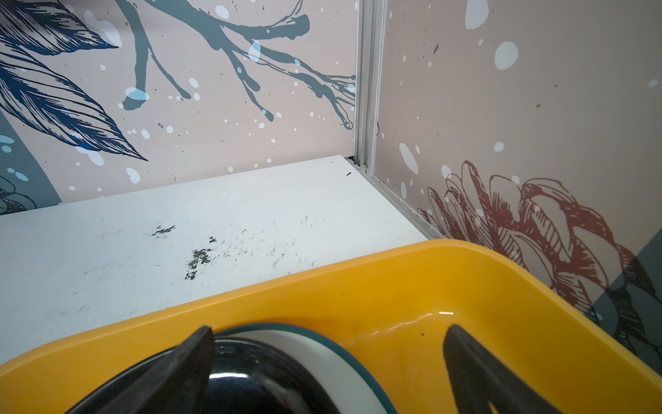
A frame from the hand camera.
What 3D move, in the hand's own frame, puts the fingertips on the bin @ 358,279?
24 millimetres to the right, 46 millimetres down and 77 millimetres forward.
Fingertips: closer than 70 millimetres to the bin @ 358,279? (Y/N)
N.
